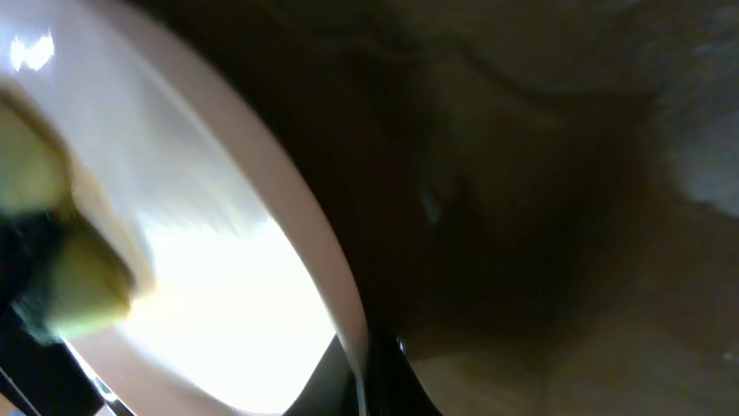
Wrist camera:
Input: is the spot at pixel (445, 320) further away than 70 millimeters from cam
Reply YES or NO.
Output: YES
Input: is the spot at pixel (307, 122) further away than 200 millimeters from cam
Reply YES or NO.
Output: NO
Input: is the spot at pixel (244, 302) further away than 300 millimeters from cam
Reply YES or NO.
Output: NO
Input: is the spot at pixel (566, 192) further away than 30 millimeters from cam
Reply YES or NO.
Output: YES
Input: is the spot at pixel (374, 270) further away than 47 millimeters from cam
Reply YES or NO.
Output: YES
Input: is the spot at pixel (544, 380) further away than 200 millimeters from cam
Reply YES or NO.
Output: NO
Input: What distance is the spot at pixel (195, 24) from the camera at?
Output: 89 millimeters
